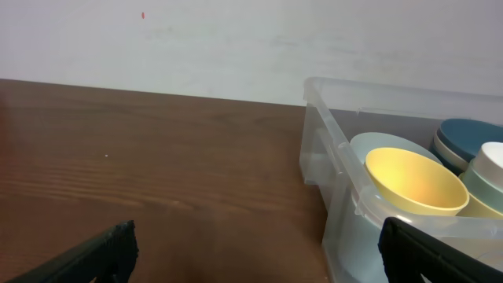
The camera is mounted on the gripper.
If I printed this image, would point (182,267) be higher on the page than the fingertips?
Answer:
no
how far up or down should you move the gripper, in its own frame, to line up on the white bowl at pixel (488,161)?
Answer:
down by 4.8 cm
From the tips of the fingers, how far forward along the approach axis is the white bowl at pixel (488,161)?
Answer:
13.4 cm
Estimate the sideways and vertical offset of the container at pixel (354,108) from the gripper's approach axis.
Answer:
right by 14.8 cm / down by 4.9 cm
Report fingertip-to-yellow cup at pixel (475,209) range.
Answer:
27.5 cm
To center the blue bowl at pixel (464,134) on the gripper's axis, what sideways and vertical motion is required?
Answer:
right by 28.9 cm / down by 7.0 cm
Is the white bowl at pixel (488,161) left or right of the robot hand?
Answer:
right
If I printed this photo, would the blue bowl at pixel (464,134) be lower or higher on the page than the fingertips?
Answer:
higher
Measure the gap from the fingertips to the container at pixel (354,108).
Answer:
32.8 cm
